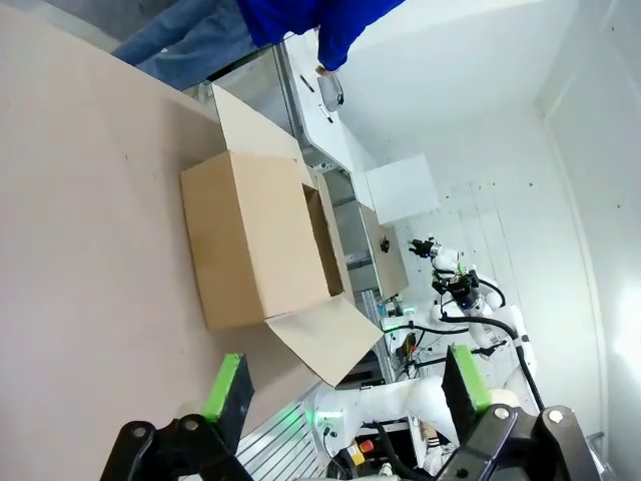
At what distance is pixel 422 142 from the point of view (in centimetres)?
340.7

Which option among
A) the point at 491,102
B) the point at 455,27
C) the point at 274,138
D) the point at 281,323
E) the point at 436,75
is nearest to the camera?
the point at 281,323

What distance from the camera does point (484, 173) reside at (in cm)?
323.7

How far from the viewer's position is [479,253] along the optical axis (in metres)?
3.266

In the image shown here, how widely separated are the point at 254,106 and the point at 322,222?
166.7 cm

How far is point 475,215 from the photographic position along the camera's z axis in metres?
3.273

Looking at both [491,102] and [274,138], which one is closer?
[274,138]

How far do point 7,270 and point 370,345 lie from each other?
57.6 cm

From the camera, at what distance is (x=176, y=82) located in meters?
1.255

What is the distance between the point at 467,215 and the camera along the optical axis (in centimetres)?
329.7

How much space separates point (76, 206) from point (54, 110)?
125mm

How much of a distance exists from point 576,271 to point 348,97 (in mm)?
2677

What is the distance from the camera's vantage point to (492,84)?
257.3cm

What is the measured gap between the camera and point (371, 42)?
1.897 meters

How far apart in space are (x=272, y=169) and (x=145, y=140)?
0.200 metres

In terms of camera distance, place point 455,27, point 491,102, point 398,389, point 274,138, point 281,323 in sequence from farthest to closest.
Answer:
1. point 491,102
2. point 455,27
3. point 398,389
4. point 274,138
5. point 281,323

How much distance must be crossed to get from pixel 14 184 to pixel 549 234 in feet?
12.251

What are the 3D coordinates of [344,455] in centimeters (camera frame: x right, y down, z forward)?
(7.4, 67.0, 103.2)

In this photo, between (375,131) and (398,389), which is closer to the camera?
(398,389)

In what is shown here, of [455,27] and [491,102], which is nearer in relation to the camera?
[455,27]

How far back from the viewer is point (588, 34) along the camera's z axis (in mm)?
1786

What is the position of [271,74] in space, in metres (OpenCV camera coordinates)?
(-0.303, -1.060, 2.070)

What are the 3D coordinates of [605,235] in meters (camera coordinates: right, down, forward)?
(2.532, -0.089, 2.533)
